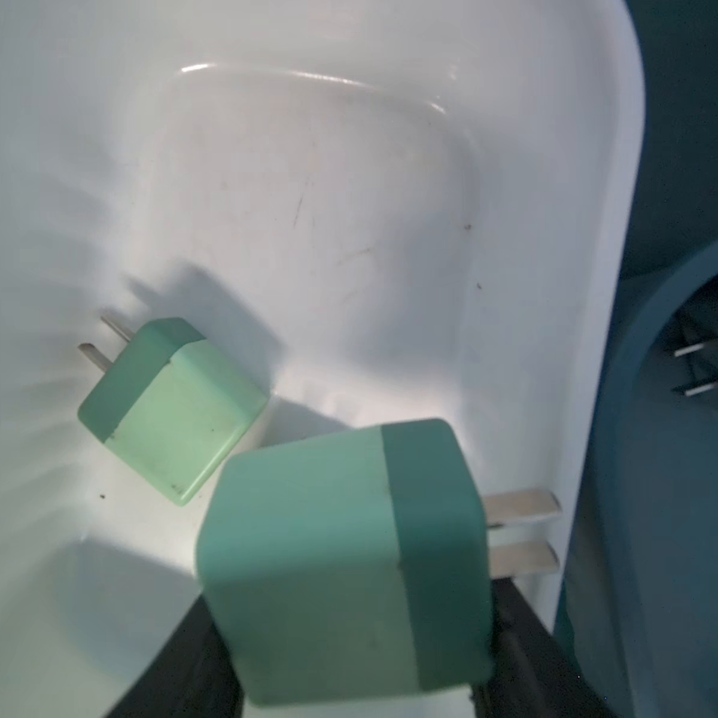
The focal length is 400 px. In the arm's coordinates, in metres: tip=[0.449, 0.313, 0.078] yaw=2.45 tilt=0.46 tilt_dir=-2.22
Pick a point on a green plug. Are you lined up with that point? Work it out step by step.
Green plug: at (331, 559)
Spot straight below the gripper: (365, 575)
Error right in the picture ≈ -0.007 m
Error up in the picture ≈ 0.018 m
Picture right, in the arm's axes = (cos(yaw), sin(yaw)) = (cos(2.45), sin(2.45)) = (-0.770, 0.638)
Picture up, in the arm's axes = (-sin(yaw), cos(yaw)) = (-0.638, -0.770)
Move = error right · picture right + error up · picture up = -0.007 · (-0.770, 0.638) + 0.018 · (-0.638, -0.770) = (-0.006, -0.018) m
Target = tip + move = (0.449, 0.313) + (-0.006, -0.018) = (0.443, 0.295) m
Length of the move = √((-0.006)² + (-0.018)²) = 0.019 m
Lined up (within 0.02 m)? 0.019 < 0.02, so yes
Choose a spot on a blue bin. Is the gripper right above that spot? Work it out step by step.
Blue bin: at (704, 559)
Spot straight below the gripper: (365, 575)
Error right in the picture ≈ 0.131 m
Error up in the picture ≈ -0.025 m (measured in the arm's xy plane; from this camera angle, the point appears above the landing spot)
Picture right, in the arm's axes = (cos(yaw), sin(yaw)) = (cos(2.45), sin(2.45)) = (-0.770, 0.638)
Picture up, in the arm's axes = (-sin(yaw), cos(yaw)) = (-0.638, -0.770)
Move = error right · picture right + error up · picture up = 0.131 · (-0.770, 0.638) + (-0.025) · (-0.638, -0.770) = (-0.085, 0.103) m
Target = tip + move = (0.449, 0.313) + (-0.085, 0.103) = (0.364, 0.416) m
Length of the move = √((-0.085)² + 0.103²) = 0.134 m
Lined up (within 0.02 m)? 0.134 ≥ 0.02, so no
